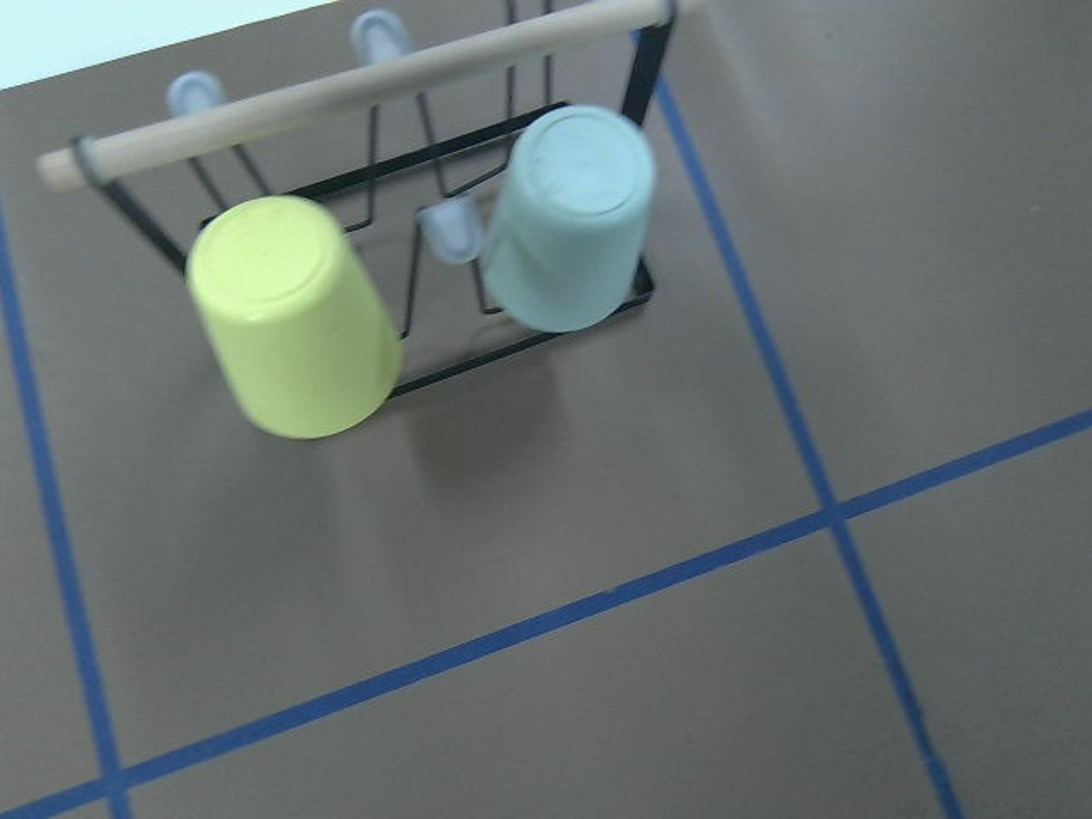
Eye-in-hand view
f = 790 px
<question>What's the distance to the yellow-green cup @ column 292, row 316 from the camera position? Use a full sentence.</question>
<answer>From the lens, the yellow-green cup @ column 292, row 316 is about 0.294 m away.</answer>
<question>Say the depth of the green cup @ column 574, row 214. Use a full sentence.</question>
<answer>Seen from the camera, the green cup @ column 574, row 214 lies at a depth of 0.308 m.</answer>
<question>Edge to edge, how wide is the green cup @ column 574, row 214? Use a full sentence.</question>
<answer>Side to side, the width of the green cup @ column 574, row 214 is about 0.065 m.</answer>
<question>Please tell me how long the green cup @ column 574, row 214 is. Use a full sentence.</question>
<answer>From one end to the other, the green cup @ column 574, row 214 is roughly 0.105 m.</answer>
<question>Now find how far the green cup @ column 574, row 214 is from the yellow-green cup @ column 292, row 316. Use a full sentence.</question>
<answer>The actual distance between the yellow-green cup @ column 292, row 316 and the green cup @ column 574, row 214 is close to 0.114 m.</answer>
